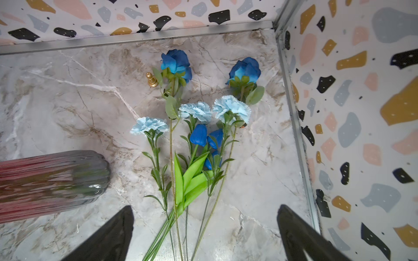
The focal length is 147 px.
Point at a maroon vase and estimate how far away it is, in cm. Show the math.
Pixel: (52, 180)
Edge pixels: (48, 154), (57, 212)
Apparent span = √((57 - 48)² + (212 - 154)²) = 59 px
Actual span ≈ 8.5 cm
Depth = focal length × actual span / apparent span = 147 × 8.5 / 59 = 21.2 cm
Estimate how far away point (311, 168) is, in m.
0.361
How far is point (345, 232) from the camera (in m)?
0.290
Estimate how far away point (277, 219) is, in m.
0.095
